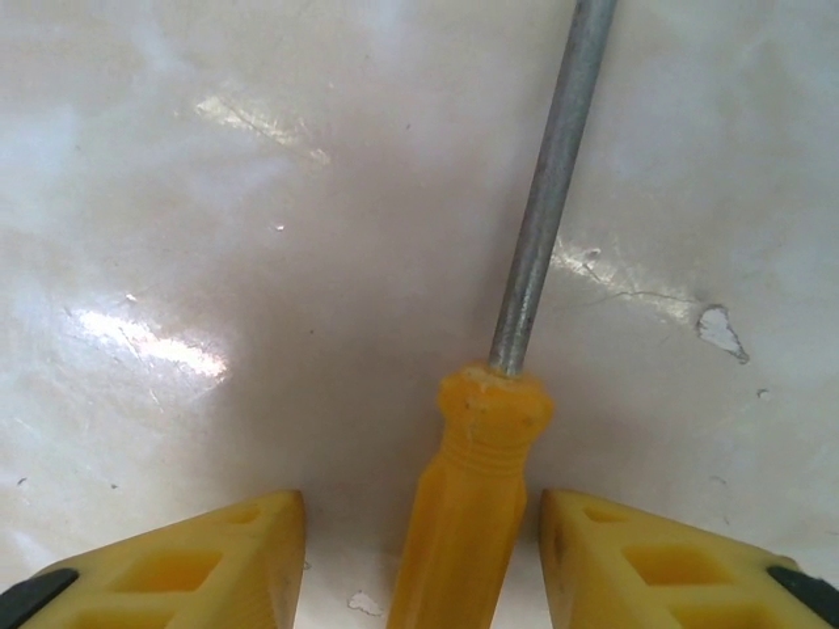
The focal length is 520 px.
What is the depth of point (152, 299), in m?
0.08
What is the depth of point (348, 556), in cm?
9.7
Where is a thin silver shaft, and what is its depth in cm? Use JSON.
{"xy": [543, 215], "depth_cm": 7.9}
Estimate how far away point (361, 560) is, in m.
0.10
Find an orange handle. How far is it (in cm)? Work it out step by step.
Pixel: (469, 498)
Endpoints: (418, 492), (521, 516)
Apparent size = √((521 − 418)² + (516 − 492)²) = 106 px
Actual size ≈ 1.7 cm
Distance = focal length × actual size ÷ apparent size = 520 × 1.7 ÷ 106 = 8.3 cm
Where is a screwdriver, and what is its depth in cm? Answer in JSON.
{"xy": [496, 406], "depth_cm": 7.5}
